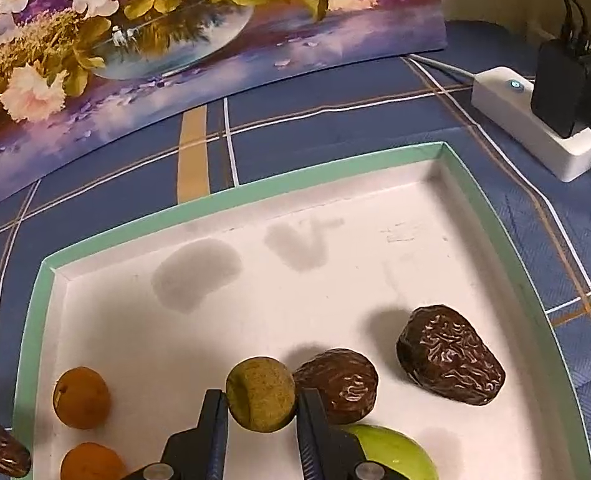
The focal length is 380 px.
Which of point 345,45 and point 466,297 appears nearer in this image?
point 466,297

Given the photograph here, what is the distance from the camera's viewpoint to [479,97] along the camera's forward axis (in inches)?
11.38

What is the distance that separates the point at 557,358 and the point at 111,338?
252mm

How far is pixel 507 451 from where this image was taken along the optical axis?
0.461 feet

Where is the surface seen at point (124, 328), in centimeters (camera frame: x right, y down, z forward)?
(-10.8, 5.4, 22.0)

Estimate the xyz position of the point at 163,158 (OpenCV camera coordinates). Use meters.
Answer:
(-0.115, -0.075, 0.322)

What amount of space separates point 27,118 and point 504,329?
18.33 inches

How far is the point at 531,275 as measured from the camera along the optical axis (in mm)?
195

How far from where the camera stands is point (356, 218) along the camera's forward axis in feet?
0.78

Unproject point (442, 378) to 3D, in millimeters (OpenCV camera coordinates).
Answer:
(65, 57, 148)

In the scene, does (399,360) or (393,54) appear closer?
(399,360)

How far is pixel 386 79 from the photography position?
34.2cm

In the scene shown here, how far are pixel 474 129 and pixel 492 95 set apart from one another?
1.43 inches

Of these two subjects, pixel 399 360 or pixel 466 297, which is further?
pixel 466 297

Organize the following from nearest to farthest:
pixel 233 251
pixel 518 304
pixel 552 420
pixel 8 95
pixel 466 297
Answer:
1. pixel 552 420
2. pixel 518 304
3. pixel 466 297
4. pixel 233 251
5. pixel 8 95

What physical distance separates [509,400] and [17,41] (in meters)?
0.50

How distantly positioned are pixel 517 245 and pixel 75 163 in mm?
421

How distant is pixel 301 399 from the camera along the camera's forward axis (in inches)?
4.25

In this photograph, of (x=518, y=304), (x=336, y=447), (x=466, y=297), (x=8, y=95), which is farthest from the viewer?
(x=8, y=95)

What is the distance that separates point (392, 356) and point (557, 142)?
0.20 m

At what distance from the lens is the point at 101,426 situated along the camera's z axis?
0.18m

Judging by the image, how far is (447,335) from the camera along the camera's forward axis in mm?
151

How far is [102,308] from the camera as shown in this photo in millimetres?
233
